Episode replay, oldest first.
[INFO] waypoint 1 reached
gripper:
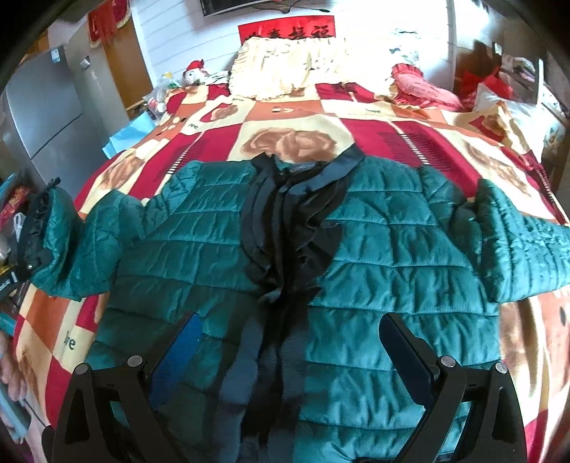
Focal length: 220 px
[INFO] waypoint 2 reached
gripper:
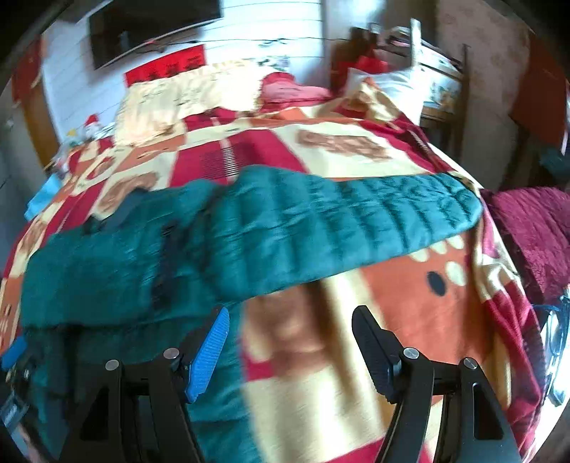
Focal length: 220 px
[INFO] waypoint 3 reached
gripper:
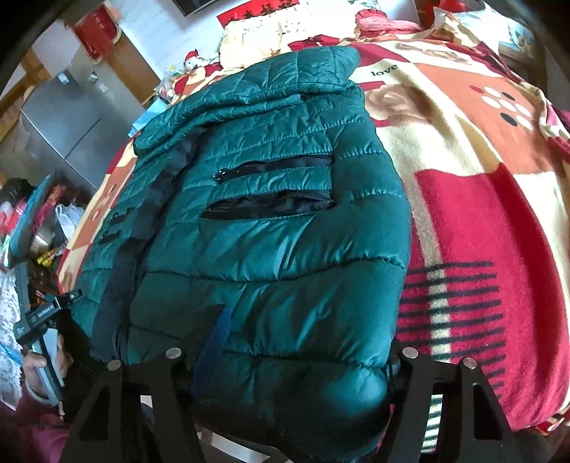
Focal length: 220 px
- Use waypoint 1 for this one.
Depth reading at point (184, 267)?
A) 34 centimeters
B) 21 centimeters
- B
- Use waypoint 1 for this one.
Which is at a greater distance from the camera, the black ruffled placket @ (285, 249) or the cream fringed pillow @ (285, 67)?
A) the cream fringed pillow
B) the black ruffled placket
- A
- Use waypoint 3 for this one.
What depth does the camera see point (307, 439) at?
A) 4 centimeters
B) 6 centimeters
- B
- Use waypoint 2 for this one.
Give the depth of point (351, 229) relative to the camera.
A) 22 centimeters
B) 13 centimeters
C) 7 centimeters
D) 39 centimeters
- A
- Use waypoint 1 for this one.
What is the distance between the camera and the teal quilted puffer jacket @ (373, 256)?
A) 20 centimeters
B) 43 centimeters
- A
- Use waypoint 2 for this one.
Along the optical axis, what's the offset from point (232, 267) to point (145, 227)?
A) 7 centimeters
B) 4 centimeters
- B
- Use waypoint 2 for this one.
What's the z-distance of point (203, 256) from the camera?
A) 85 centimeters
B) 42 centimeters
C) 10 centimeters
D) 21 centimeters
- D
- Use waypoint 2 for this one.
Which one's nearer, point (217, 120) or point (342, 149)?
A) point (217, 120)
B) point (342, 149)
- B
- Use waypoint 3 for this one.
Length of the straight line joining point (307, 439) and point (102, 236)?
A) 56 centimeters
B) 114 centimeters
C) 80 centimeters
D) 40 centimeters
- D
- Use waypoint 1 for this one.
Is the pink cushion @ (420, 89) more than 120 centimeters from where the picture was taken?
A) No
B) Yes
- A
